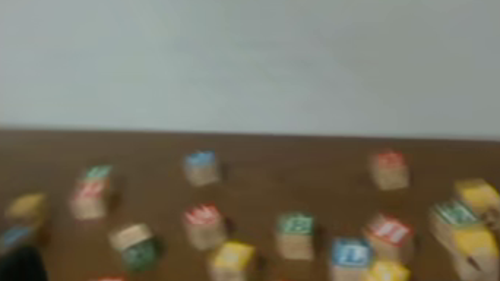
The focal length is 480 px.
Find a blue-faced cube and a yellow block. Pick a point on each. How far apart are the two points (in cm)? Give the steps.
Blue-faced cube: pixel (351, 253), depth ≈ 40.1 cm
Yellow block: pixel (388, 275), depth ≈ 37.0 cm
Difference across the image ≈ 2.5 cm
Depth difference = 40.1 - 37.0 = 3.1 cm
Straight-line distance = √(difference across the image² + depth difference²) = √(2.5² + 3.1²) = 4.0 cm
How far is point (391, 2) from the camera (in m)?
0.576
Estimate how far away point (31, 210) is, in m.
0.556
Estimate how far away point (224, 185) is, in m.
0.588
